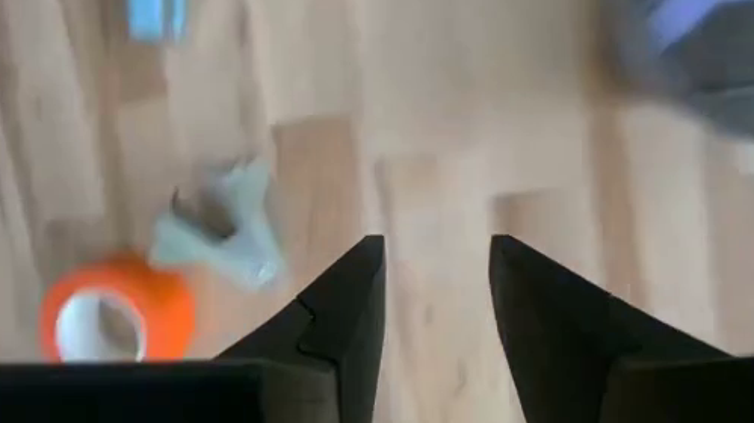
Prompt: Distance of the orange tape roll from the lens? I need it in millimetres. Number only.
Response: 215

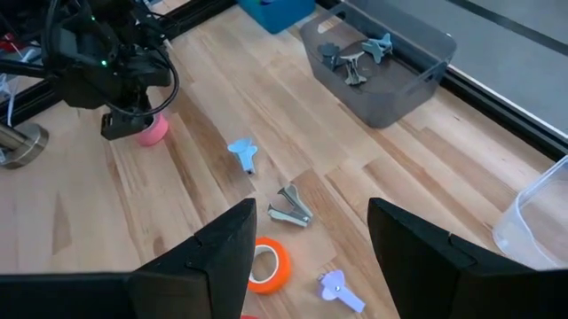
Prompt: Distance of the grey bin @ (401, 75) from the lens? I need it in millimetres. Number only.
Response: 465

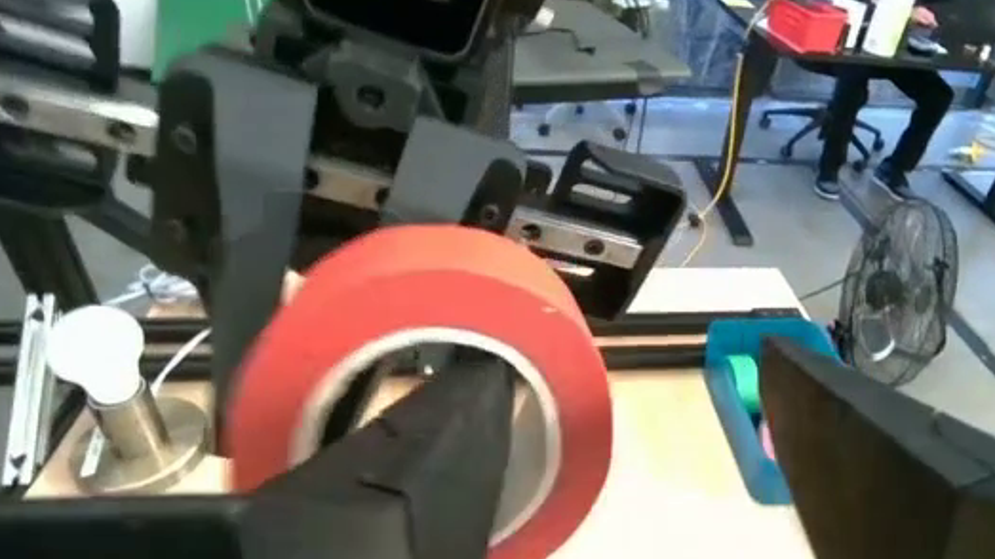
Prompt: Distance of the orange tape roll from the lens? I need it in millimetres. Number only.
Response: 91

